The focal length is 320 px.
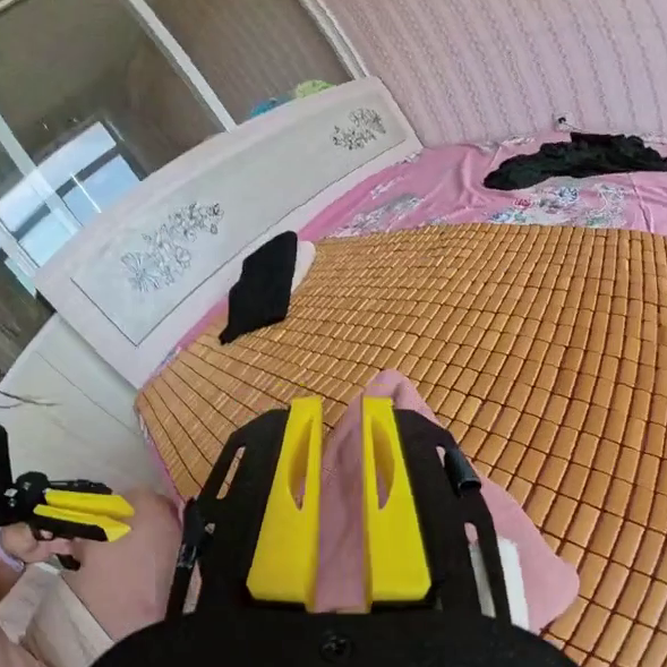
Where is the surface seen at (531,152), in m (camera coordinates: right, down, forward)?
(0.856, -0.847, 1.148)

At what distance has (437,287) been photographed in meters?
0.675

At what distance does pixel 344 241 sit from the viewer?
1.177 metres

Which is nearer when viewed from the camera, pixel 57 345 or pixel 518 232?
pixel 518 232

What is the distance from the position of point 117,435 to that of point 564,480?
1660 millimetres

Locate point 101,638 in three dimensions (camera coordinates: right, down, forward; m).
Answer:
(-0.375, 0.445, 0.253)

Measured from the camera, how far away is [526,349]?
441mm

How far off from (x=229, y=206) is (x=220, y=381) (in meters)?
0.849

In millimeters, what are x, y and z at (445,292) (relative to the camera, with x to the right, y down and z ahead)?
(234, -91, 647)

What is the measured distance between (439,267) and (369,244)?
36.7cm

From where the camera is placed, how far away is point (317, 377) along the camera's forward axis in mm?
624

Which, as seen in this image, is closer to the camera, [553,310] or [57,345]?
[553,310]

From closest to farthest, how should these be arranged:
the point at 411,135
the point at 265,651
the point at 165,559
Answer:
the point at 265,651, the point at 165,559, the point at 411,135

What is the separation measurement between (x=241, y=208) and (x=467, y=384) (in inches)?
49.19

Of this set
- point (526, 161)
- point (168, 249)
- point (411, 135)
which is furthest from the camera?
point (411, 135)

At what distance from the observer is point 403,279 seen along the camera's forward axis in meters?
0.770

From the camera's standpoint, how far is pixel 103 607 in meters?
0.302

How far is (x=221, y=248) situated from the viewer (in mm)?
1301

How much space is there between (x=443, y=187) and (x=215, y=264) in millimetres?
981

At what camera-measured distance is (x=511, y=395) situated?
390mm

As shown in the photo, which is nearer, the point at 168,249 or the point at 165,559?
the point at 165,559

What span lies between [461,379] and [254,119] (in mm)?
1527

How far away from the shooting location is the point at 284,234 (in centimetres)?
107.0
